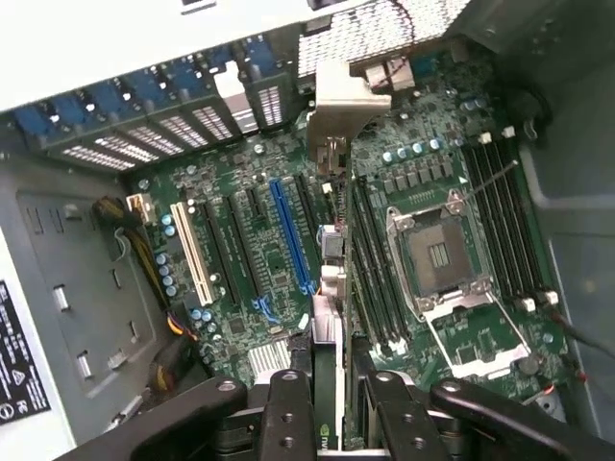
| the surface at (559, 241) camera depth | 30.9 cm |
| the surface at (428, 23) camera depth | 24.8 cm |
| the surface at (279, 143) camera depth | 31.8 cm |
